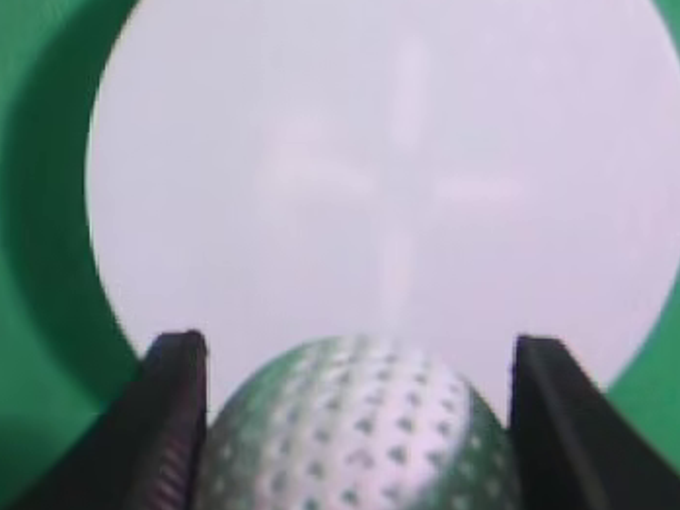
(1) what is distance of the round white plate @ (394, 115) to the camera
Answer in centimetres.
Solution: Close to 19.1 centimetres.
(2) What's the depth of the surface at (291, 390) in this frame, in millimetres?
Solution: It's 106 millimetres away.
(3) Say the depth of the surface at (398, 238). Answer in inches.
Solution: The surface at (398, 238) sits about 7.7 inches away.
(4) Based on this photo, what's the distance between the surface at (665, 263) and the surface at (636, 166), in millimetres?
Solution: That's roughly 21 millimetres.
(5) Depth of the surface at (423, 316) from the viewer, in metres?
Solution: That's 0.198 metres.
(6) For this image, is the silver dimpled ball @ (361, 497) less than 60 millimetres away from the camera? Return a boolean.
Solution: false
